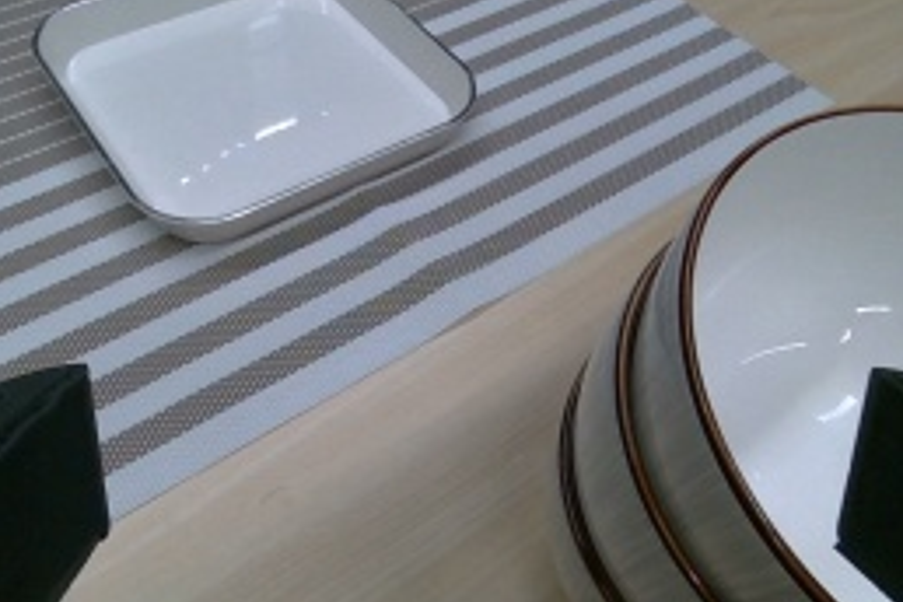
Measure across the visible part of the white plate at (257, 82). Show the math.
Real span ≈ 14.8 cm
Opposite edges: (98, 146), (399, 11)
Span in the image = sqrt((399 - 98)^2 + (146 - 11)^2) = 330 px
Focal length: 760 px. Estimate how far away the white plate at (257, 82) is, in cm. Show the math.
Depth = focal length * real span / span in the image = 760 * 14.8 / 330 = 34.1 cm
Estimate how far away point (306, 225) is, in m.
0.294
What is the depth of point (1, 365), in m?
0.252
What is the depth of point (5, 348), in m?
0.256
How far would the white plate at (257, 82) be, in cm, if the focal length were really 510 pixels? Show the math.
Depth = focal length * real span / span in the image = 510 * 14.8 / 330 = 22.9 cm
